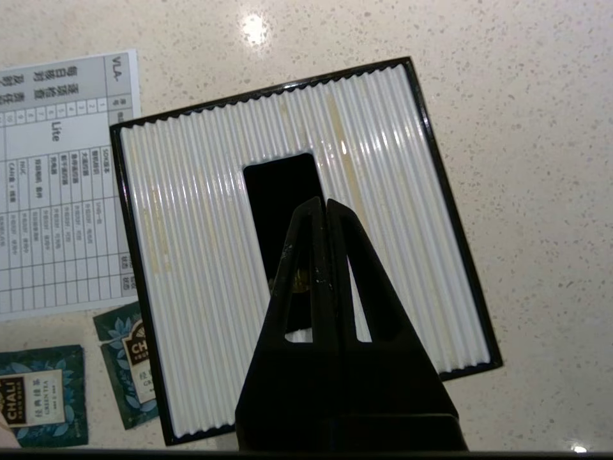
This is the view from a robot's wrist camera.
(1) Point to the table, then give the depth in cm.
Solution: (0, 186), 32.8 centimeters
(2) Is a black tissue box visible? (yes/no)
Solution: No.
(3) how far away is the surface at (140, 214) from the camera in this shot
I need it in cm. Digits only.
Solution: 17.0
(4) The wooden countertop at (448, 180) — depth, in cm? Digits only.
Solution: No wooden countertop in this image.
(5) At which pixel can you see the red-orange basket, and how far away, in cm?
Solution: Not found.
